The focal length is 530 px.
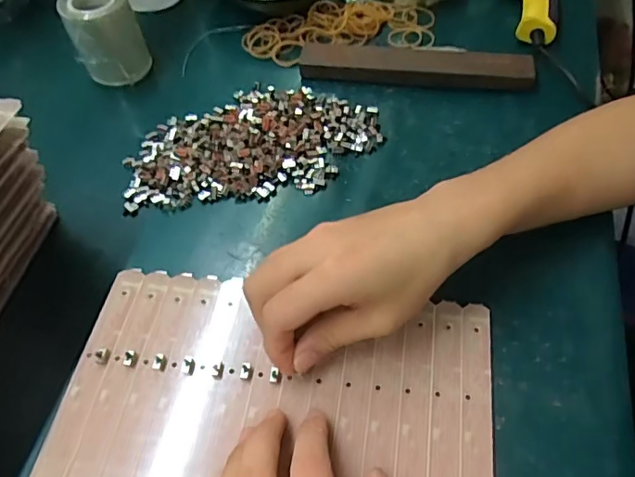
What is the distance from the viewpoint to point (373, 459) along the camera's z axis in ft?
0.928

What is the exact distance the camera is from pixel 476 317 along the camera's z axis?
32.3 cm

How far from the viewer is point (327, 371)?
0.311m

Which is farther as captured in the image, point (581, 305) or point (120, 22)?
point (120, 22)

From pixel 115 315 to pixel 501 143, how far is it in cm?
30.0

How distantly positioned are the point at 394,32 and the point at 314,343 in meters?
0.328

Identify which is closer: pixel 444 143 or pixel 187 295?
pixel 187 295

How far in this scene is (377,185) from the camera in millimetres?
387

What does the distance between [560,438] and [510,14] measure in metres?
0.390

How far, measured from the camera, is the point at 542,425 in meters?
0.288

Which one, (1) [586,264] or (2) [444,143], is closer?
(1) [586,264]

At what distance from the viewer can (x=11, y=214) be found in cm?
33.9

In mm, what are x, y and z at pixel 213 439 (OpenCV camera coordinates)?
(-55, 109, 296)

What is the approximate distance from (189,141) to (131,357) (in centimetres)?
16.8

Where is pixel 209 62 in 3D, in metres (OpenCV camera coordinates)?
(-0.100, -0.166, 0.510)

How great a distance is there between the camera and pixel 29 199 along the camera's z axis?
0.355 m

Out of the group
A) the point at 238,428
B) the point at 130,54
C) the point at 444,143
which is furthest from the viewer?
the point at 130,54

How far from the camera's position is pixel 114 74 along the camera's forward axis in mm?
457

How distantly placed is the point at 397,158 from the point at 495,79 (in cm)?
11.4

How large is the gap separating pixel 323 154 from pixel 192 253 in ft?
0.399

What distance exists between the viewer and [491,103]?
429mm

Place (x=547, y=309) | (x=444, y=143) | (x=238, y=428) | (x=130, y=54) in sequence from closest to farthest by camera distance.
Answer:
(x=238, y=428) < (x=547, y=309) < (x=444, y=143) < (x=130, y=54)

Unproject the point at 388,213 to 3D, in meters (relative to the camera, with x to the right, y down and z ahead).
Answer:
(0.040, -0.014, 0.292)
